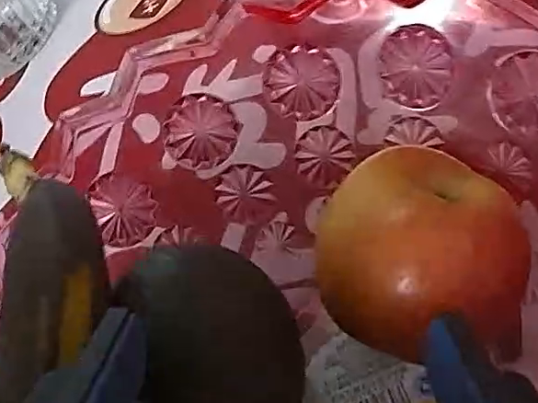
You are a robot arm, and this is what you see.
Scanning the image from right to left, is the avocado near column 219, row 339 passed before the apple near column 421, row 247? no
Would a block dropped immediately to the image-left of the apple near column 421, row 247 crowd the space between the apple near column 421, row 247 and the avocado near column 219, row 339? yes
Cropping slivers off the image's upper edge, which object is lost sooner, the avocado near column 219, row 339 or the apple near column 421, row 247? the apple
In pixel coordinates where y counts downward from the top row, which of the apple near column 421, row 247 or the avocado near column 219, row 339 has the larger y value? the avocado
